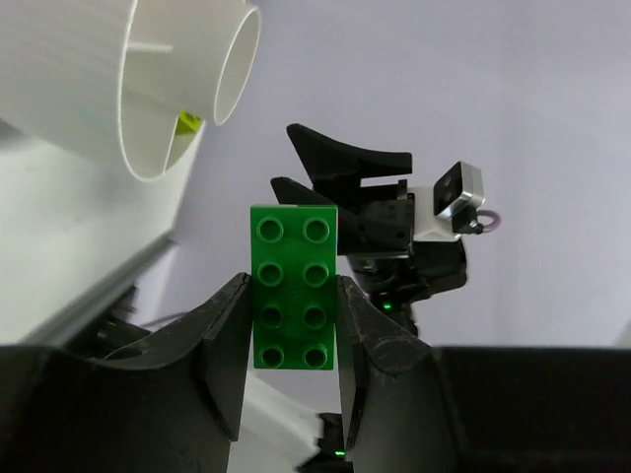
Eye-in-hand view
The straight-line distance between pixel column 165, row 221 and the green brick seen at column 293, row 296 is 21.9 inches.
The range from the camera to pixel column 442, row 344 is 32.7 inches.
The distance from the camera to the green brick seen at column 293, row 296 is 5.6 inches.
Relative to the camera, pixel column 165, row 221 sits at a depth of 25.4 inches.
